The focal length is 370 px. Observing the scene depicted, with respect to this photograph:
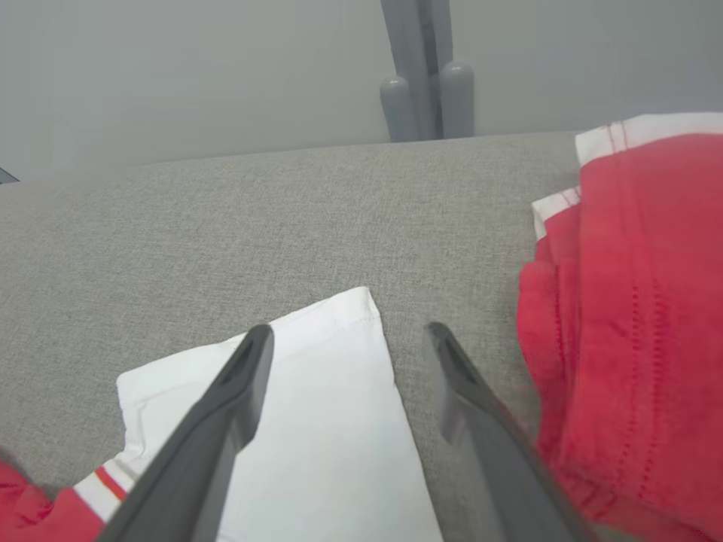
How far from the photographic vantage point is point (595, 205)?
124mm

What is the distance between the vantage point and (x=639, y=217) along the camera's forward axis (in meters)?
0.111

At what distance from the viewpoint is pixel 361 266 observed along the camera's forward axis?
0.193m

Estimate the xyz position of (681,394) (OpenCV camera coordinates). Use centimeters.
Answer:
(7.2, 2.8, 8.3)

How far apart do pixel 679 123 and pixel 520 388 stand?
11.7 centimetres

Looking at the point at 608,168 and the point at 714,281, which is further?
the point at 608,168

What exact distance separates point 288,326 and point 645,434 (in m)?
0.138

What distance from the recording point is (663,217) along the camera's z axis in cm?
10.6

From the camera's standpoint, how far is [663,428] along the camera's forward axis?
0.081m

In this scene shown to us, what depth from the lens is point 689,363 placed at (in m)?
0.084

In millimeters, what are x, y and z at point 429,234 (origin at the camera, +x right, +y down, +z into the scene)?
(35, -19, 195)

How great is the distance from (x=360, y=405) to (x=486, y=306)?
0.220 feet

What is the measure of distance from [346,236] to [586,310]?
12.9 centimetres

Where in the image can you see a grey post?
(423, 75)

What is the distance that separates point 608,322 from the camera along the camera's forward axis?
98mm

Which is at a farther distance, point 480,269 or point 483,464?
point 480,269

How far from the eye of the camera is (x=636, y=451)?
81 mm

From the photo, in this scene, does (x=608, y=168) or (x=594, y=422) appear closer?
(x=594, y=422)
